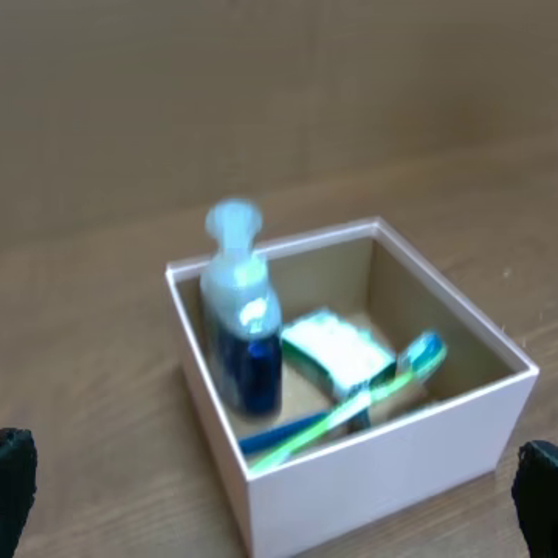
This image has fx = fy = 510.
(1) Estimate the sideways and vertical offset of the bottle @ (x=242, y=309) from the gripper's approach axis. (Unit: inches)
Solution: 0.8 left / 3.6 down
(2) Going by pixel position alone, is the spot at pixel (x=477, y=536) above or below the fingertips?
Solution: below
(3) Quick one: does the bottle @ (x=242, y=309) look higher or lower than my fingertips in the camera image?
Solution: higher
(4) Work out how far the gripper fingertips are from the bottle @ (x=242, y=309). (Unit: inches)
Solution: 9.5
